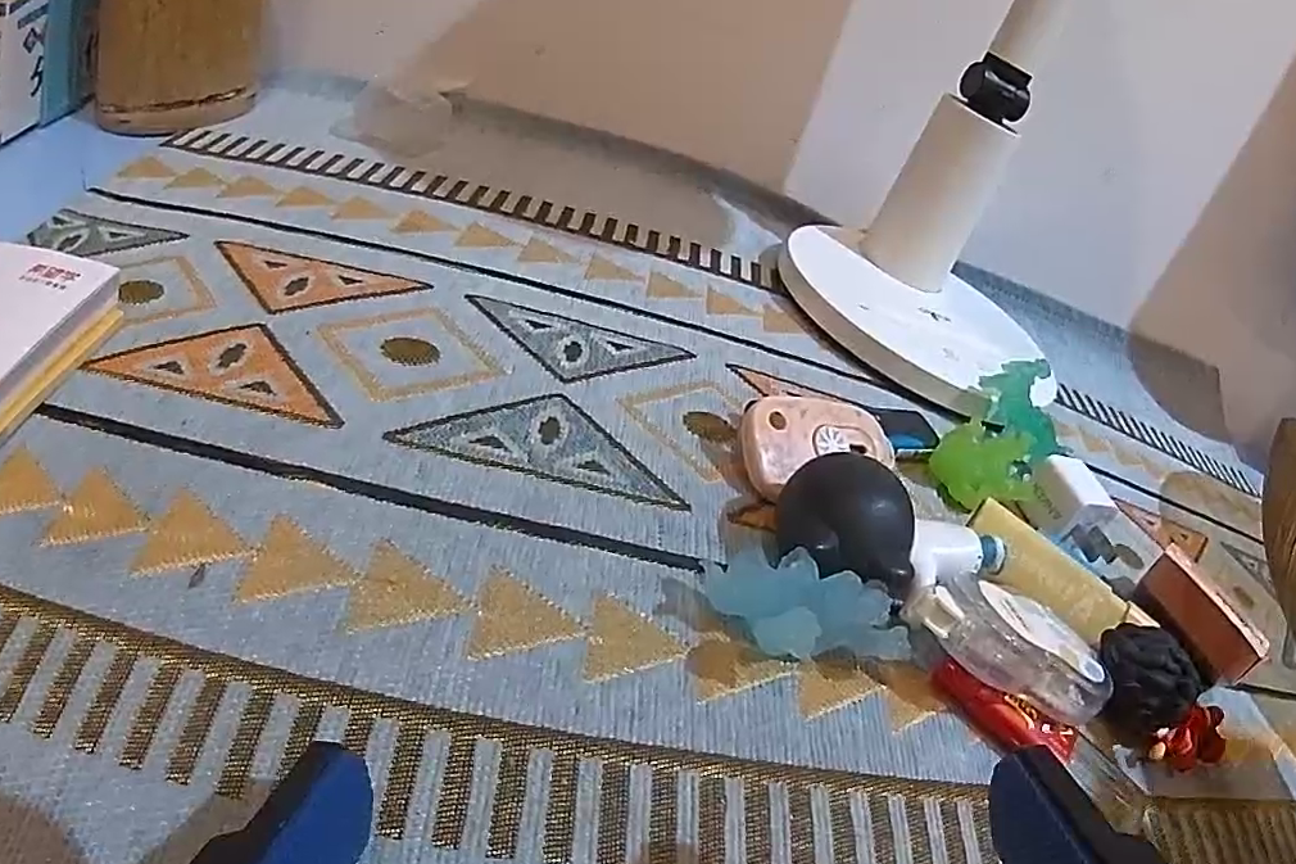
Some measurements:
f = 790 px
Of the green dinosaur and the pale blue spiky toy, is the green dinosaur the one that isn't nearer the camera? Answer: Yes
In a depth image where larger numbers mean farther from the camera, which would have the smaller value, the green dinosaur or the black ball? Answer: The black ball
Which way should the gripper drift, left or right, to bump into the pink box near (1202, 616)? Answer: Right
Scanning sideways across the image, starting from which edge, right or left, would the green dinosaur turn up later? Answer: Left
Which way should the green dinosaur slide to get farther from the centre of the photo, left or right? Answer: Right
